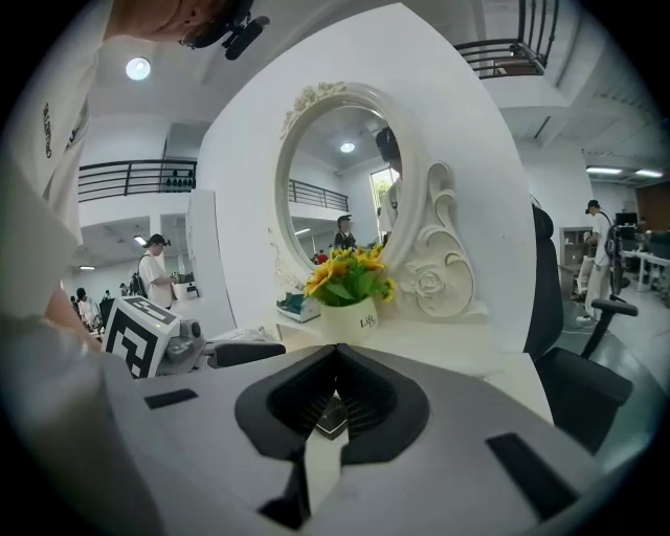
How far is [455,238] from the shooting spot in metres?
0.250

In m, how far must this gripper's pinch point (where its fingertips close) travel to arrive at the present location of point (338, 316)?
0.191

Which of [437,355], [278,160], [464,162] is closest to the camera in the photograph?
[437,355]

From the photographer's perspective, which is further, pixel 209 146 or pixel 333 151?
pixel 209 146

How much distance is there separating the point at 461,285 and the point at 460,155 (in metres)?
0.267

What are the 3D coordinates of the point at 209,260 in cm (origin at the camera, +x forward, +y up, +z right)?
(134.2, 7.8, -127.1)

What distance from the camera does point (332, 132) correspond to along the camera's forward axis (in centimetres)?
41.1

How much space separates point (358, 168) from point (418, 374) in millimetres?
457

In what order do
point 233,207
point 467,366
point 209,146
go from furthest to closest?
point 209,146, point 233,207, point 467,366

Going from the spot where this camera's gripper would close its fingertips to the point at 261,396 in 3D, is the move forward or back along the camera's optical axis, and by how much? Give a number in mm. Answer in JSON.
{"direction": "back", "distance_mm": 57}

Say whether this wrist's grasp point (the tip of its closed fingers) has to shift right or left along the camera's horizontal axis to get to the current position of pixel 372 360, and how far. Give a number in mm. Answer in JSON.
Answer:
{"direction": "right", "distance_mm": 27}

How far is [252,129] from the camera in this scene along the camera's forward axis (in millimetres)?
707

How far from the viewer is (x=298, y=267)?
1.725 feet

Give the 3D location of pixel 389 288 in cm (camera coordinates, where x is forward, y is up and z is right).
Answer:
(32.7, -4.4, 11.5)

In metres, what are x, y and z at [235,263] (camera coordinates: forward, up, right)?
(1.116, 0.036, -0.794)

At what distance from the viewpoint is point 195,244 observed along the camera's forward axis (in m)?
1.244

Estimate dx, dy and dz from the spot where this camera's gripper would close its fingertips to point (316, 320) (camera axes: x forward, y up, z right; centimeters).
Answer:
(32.1, -9.5, -4.8)

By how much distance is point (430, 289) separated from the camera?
0.277 meters

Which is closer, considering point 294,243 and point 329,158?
point 329,158

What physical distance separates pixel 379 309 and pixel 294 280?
12.54 inches

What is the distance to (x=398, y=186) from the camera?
314 mm

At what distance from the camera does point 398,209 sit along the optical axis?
12.14 inches

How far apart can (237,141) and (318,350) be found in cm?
146.1

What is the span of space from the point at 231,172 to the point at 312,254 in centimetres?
108.0

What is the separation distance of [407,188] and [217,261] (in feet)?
5.754

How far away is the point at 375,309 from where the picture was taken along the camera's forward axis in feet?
1.100

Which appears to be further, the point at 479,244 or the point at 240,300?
the point at 240,300
